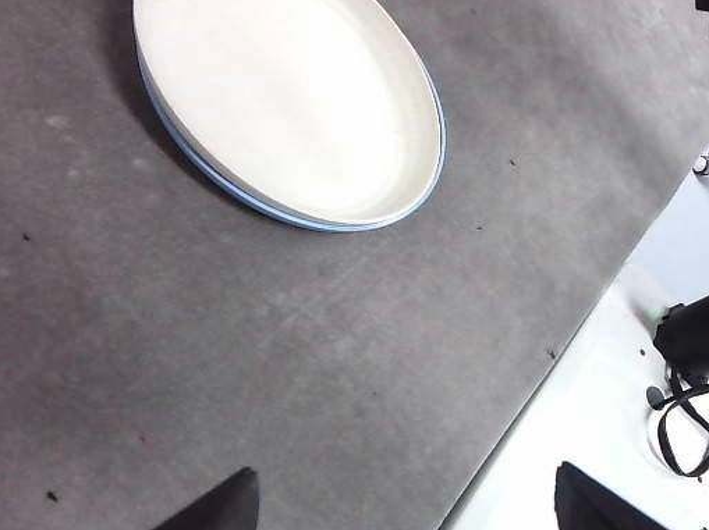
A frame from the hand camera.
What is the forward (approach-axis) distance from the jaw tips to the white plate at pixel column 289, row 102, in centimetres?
~32.6 cm
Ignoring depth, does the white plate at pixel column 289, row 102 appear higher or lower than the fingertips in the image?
higher
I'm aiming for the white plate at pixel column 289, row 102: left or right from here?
left
